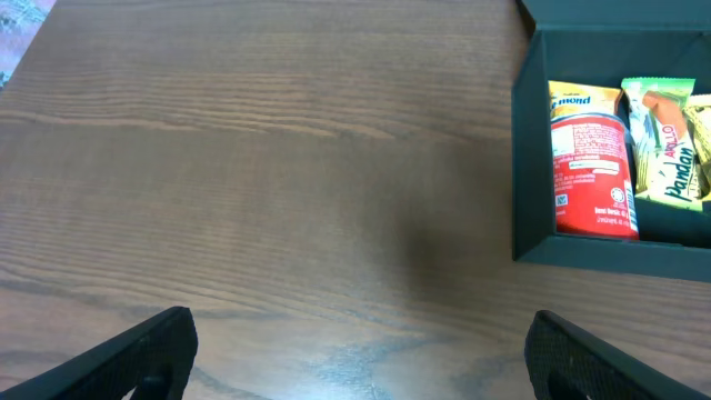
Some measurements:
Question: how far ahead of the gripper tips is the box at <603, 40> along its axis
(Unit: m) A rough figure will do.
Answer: Roughly 0.26 meters.

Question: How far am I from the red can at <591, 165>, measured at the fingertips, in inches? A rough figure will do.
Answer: 9 inches from the fingertips.

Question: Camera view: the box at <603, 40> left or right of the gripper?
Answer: For the box at <603, 40>, it's right.

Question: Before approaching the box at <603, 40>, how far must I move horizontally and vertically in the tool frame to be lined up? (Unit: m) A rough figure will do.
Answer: It's 0.20 meters to the right and 0.06 meters up.

